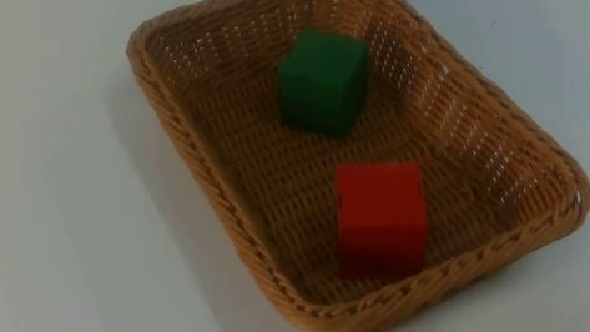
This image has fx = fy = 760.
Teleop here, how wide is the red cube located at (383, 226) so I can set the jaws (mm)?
49 mm
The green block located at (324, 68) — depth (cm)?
50.9 cm
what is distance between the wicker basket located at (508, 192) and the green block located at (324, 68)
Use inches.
5.7 in
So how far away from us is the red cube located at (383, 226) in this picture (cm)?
42.1 cm
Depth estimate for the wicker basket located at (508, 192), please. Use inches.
18.7 in
